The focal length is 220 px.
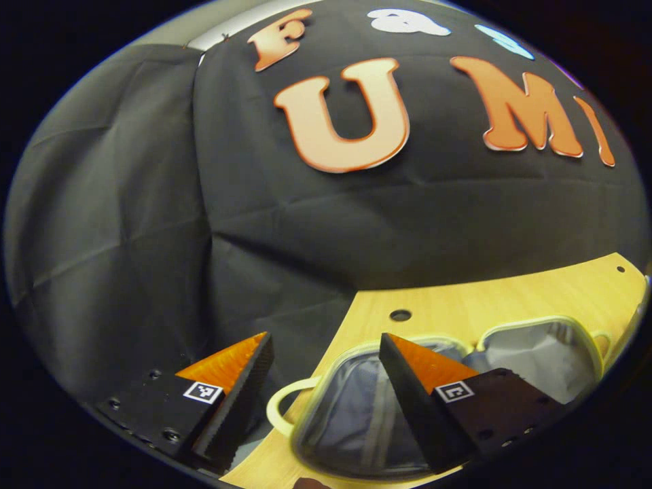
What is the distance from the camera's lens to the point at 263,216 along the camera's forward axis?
61.6cm

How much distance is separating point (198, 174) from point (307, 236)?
0.453 metres

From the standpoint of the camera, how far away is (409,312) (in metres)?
0.477

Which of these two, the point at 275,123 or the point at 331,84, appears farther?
the point at 275,123

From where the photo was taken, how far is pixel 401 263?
569 mm

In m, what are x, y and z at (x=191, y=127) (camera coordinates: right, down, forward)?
(-0.480, -0.483, 0.562)

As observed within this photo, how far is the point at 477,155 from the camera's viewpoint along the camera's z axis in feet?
1.246

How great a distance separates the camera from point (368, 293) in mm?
619

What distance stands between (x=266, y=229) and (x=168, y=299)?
38.8 cm

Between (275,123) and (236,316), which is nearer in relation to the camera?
(275,123)

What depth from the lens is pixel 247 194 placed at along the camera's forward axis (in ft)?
1.984

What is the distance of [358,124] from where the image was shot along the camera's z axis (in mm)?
437

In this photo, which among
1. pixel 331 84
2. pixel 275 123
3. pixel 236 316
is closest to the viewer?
pixel 331 84

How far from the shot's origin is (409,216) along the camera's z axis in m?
0.505

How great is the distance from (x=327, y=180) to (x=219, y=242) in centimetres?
41.4

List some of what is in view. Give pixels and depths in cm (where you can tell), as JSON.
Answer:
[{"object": "pale-green suitcase", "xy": [544, 353]}, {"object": "wooden table", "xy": [490, 292], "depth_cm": 44.8}]

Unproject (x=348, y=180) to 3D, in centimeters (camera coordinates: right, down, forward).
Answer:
(5.6, -17.8, 51.3)

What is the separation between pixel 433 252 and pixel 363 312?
259 millimetres
